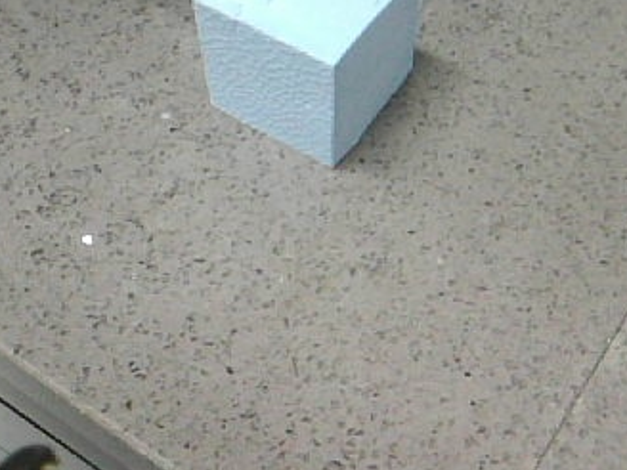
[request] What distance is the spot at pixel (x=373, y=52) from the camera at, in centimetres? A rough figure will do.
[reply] approximately 34 cm
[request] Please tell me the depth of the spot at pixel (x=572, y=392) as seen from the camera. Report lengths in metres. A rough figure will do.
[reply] approximately 0.32 m
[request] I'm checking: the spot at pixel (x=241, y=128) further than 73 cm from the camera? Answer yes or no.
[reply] no
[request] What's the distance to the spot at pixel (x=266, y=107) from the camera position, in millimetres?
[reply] approximately 360 mm
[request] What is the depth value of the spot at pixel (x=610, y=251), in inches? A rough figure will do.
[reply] approximately 14 in
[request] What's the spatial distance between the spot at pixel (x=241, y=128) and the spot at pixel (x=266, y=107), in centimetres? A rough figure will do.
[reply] approximately 2 cm
